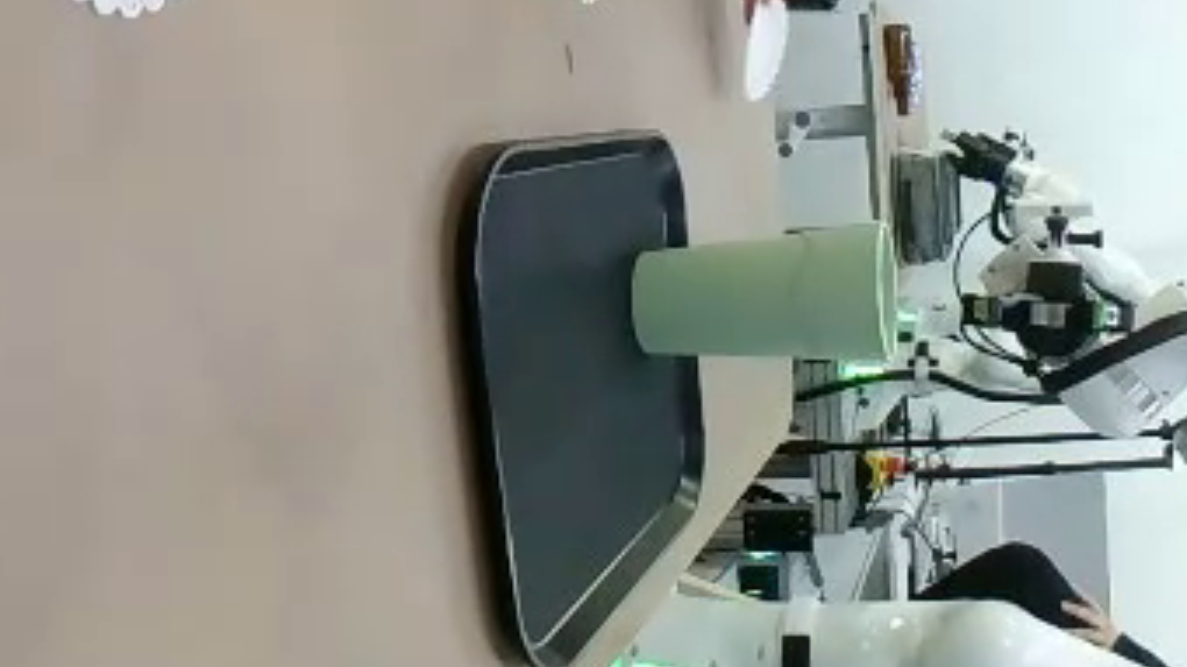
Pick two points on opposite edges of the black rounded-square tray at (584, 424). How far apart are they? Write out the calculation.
Actual size ≈ 26.3 cm
Edges: (562, 142), (602, 622)
Apparent size = √((602 - 562)² + (622 - 142)²) = 482 px
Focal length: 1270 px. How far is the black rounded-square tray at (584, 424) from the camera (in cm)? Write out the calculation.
Distance from the camera = focal length · actual size / apparent size = 1270 · 26.3 / 482 = 69.3 cm
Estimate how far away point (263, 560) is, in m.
0.394
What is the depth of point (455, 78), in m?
0.556
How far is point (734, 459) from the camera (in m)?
1.043
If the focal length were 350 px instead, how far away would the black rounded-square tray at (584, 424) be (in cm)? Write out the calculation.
Distance from the camera = focal length · actual size / apparent size = 350 · 26.3 / 482 = 19.1 cm
